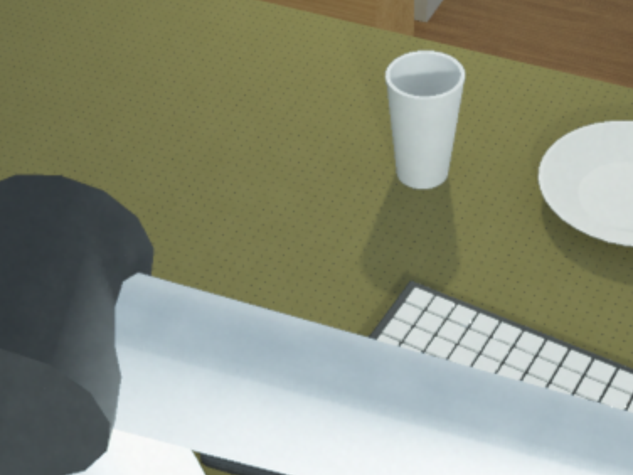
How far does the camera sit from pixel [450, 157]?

109.5 cm.

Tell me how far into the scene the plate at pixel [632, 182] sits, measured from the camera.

108.9 cm.

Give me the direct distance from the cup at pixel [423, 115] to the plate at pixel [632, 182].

20.4 cm.

